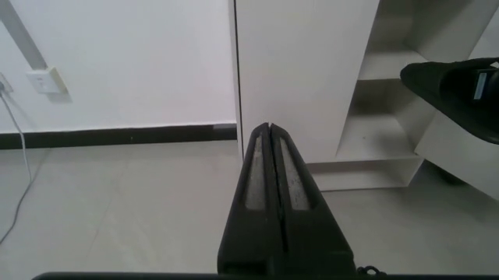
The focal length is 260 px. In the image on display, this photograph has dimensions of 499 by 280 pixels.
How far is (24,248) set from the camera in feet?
1.859

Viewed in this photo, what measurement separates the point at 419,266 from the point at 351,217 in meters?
0.161

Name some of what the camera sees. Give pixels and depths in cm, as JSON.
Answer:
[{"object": "floor", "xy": [117, 210], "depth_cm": 62.9}]

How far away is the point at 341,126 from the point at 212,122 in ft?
1.277

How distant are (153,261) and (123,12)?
0.562 metres

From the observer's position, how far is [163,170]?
717 millimetres

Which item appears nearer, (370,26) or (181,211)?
(370,26)

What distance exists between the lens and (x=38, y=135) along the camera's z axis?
2.485ft

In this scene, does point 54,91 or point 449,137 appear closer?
point 449,137

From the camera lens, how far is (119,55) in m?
0.633

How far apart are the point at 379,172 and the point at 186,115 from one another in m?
0.566

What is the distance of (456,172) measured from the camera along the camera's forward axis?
1.755ft

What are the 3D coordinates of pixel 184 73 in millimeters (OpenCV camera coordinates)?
(-167, -185, 670)

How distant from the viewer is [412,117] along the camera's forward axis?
605 millimetres

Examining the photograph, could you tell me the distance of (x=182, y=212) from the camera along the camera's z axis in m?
0.622

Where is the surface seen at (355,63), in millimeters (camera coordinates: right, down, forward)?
(183, -136, 431)

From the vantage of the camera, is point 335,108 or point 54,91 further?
point 54,91

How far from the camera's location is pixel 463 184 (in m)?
0.664
